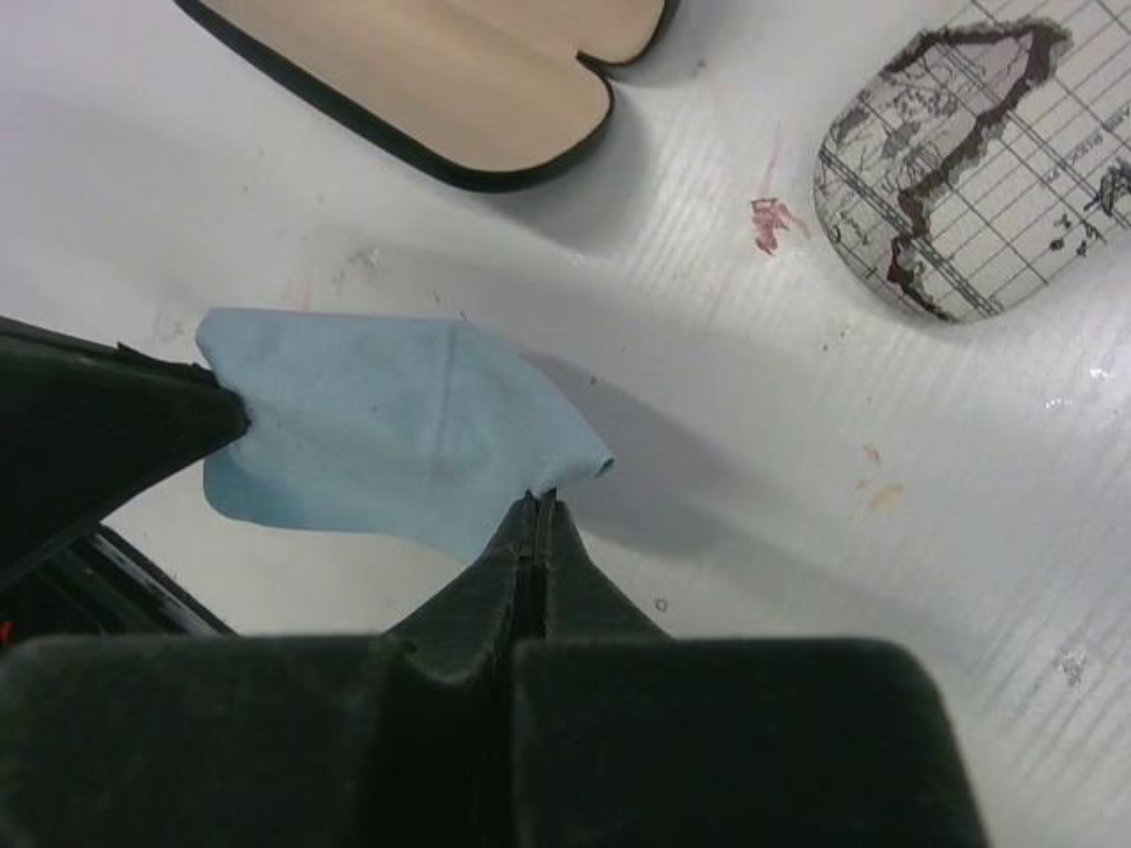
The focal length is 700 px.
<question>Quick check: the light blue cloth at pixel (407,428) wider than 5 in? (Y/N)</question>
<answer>N</answer>
